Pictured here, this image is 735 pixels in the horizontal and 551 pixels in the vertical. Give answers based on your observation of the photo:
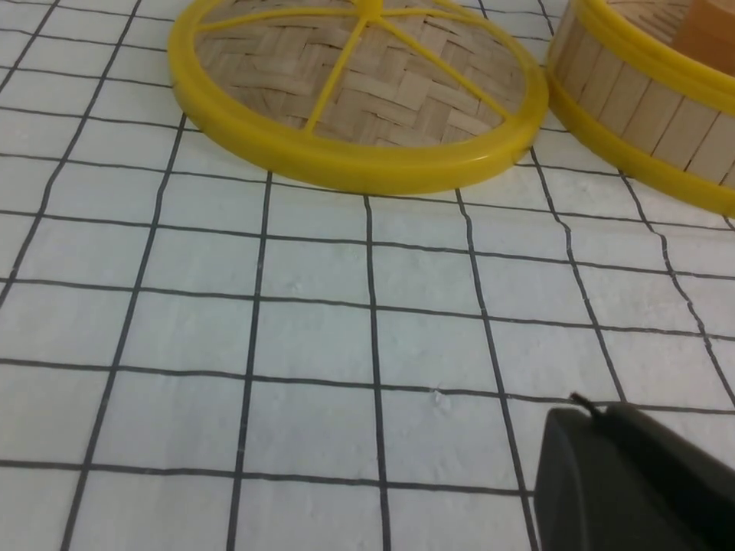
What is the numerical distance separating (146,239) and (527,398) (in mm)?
168

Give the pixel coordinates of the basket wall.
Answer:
(666, 129)

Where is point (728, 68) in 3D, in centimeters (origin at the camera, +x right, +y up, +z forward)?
(19.6, 11.3, 39.3)

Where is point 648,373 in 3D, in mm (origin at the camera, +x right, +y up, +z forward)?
(112, -39, 285)

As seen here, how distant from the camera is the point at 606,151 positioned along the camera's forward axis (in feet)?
1.291

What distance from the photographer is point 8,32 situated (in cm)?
39.3

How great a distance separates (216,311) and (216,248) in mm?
37

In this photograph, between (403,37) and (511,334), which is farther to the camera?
(403,37)

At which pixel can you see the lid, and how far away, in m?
(359, 83), 0.359 m

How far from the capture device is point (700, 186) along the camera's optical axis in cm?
37.3

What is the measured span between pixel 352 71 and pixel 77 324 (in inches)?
7.67

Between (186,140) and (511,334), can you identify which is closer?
(511,334)

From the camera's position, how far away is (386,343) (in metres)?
0.272

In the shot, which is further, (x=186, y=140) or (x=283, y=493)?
(x=186, y=140)

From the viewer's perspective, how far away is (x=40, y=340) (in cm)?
24.4

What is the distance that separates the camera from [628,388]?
277mm

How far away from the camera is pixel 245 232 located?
304 millimetres

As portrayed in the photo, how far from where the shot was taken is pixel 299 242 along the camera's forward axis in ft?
0.999

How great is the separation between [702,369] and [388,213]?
0.487ft
